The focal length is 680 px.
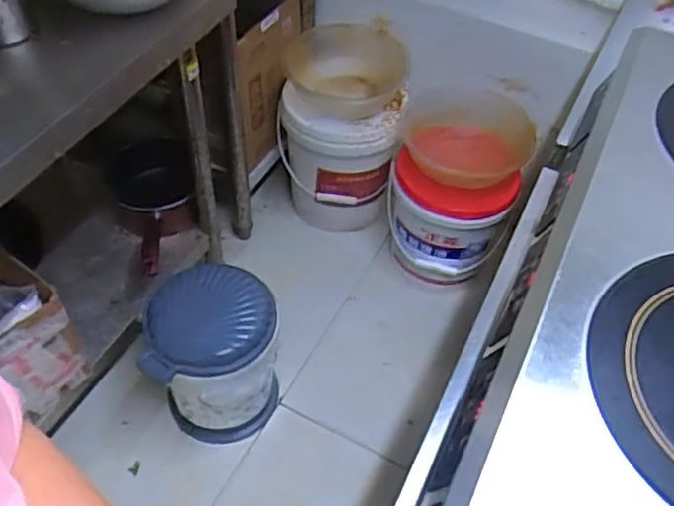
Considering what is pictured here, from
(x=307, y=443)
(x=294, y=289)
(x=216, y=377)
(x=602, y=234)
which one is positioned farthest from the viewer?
(x=294, y=289)

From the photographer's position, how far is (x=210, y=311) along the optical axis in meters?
1.341

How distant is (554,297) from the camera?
0.602 metres

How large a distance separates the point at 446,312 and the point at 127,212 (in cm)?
82.3

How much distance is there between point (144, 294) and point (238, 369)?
13.10 inches

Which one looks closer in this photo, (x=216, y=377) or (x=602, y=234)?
(x=602, y=234)

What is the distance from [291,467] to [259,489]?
0.084 meters

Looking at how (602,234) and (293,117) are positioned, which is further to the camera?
(293,117)

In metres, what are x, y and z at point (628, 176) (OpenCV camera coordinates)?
(0.297, -0.078, 0.696)

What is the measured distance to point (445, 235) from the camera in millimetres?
1657

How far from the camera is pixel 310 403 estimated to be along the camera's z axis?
62.83 inches

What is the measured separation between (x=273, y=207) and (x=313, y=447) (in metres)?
0.723

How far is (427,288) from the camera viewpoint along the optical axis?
1.803m

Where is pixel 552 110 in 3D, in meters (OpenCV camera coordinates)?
(0.539, -0.357, 1.701)

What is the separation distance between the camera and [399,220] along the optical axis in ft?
5.467

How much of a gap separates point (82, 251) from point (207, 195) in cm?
30.6

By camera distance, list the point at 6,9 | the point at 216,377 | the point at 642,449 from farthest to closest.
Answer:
the point at 216,377 > the point at 6,9 > the point at 642,449

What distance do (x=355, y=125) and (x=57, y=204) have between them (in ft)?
2.377

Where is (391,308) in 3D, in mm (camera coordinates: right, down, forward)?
(145, 147, 1795)

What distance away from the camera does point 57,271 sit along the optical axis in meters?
1.505

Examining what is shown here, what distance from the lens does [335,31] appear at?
1.752 metres

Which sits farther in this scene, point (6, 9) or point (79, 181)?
point (79, 181)

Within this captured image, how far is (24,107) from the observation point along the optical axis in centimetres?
104.3
